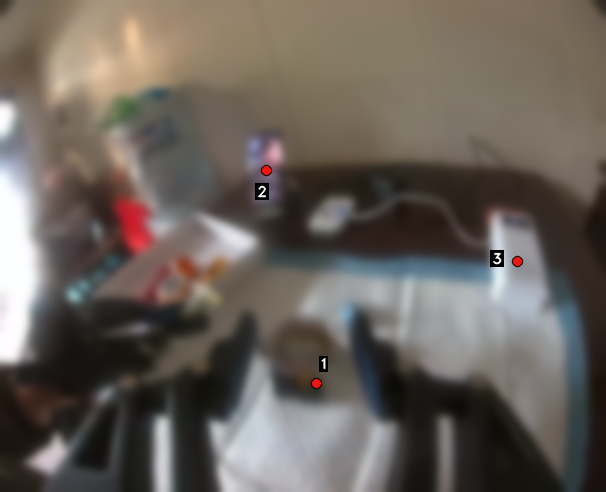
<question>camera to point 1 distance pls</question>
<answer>8.6 inches</answer>
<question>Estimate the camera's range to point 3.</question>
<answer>8.5 inches</answer>
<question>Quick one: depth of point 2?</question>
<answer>19.5 inches</answer>
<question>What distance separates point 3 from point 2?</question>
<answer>18.0 inches</answer>
